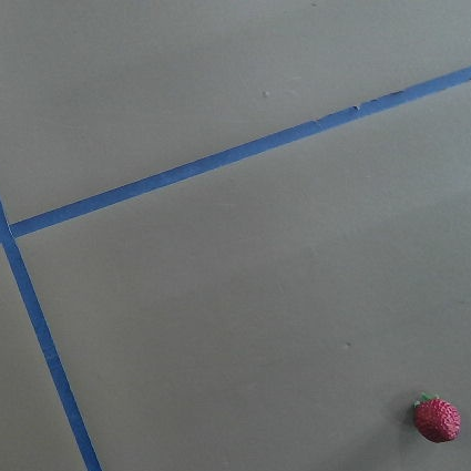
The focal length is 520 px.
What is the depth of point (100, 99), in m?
0.360
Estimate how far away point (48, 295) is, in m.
0.366
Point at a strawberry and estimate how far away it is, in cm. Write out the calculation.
Pixel: (437, 418)
Opposite edges: (437, 396), (437, 442)
Apparent size = 442 - 396 = 46 px
True size ≈ 3.3 cm
Depth = focal length * true size / apparent size = 520 * 3.3 / 46 = 37.3 cm
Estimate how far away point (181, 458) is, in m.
0.377
